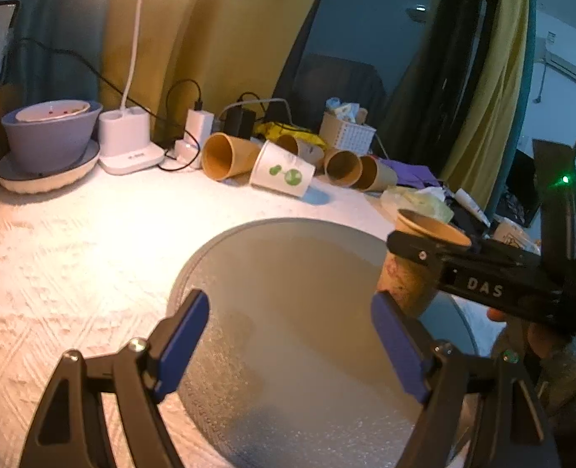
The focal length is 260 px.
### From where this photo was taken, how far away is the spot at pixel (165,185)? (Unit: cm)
The spot at pixel (165,185) has a depth from the camera of 31.0 centimeters.

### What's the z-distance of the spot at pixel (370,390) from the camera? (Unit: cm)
The distance from the camera to the spot at pixel (370,390) comes out to 15.4 centimeters.

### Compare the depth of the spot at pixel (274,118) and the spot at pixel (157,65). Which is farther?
Of the spot at pixel (274,118) and the spot at pixel (157,65), the one with the larger depth is the spot at pixel (274,118).

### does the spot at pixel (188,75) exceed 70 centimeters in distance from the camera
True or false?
False

